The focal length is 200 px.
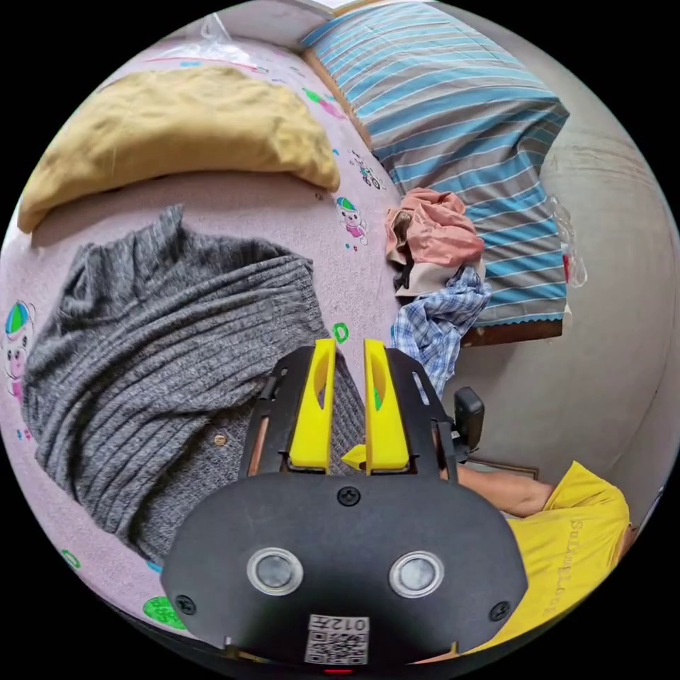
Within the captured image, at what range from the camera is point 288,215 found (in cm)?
28.4

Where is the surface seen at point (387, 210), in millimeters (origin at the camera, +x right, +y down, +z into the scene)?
(145, -442, 558)

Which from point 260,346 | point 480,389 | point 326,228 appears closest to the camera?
point 260,346

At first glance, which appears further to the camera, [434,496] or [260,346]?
[260,346]

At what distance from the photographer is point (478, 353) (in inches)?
53.39

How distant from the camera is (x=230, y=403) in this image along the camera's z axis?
0.600 ft

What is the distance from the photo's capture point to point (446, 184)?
56.0 cm

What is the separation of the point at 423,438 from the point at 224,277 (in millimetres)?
236

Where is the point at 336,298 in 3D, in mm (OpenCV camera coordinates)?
(-11, -84, 350)

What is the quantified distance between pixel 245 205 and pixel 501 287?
0.90 metres

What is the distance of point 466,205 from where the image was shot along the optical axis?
0.56 m

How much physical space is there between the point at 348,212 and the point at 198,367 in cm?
43.4

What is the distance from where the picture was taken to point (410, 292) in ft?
1.58

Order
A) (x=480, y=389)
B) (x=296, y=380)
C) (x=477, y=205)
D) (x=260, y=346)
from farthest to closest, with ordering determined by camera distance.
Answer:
(x=480, y=389)
(x=477, y=205)
(x=260, y=346)
(x=296, y=380)

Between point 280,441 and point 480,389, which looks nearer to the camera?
point 280,441

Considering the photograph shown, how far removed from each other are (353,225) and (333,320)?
249 millimetres

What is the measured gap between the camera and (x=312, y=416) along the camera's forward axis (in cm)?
7.7

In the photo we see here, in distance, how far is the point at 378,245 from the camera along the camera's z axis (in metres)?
0.48

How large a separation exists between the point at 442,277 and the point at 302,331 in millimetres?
424

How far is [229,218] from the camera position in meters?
0.21

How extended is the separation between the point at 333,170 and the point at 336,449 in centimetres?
51.1

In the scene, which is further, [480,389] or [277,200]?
[480,389]

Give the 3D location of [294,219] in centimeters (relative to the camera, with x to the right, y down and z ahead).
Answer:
(-8.2, -21.2, 29.2)
